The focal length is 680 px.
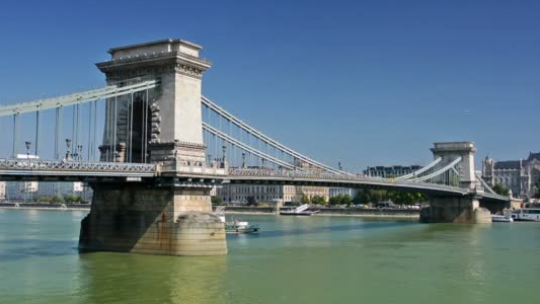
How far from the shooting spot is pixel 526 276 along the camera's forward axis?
1249 inches

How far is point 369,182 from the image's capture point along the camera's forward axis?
6089 centimetres

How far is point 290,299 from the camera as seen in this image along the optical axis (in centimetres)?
2409

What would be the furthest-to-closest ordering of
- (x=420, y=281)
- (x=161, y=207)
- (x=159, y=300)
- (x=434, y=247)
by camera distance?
(x=434, y=247)
(x=161, y=207)
(x=420, y=281)
(x=159, y=300)

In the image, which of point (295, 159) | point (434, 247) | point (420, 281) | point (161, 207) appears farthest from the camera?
point (295, 159)

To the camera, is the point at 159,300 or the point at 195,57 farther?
the point at 195,57

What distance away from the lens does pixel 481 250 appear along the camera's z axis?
4434 cm

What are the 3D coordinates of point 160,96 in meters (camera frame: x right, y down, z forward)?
(-5.82, -2.93, 36.22)

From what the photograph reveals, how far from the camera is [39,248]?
41.0m

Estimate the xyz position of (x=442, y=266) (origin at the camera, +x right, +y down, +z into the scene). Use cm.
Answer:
(881, 583, 3494)

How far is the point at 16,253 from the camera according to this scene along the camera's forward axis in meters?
37.5

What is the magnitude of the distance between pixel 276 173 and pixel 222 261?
49.5ft

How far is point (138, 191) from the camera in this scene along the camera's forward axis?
35243 millimetres

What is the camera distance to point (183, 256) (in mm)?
33190

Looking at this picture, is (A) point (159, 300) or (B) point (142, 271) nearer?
(A) point (159, 300)

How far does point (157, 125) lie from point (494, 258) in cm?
2058

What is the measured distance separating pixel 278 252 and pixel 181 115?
33.6 ft

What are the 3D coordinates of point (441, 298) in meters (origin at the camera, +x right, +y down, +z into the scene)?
(6.28, 5.37, 25.06)

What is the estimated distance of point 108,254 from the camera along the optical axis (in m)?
34.9

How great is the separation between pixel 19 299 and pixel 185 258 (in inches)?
419

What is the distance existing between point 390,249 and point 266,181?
30.2ft

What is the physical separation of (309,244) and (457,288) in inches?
786

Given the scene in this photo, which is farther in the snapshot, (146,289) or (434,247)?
(434,247)
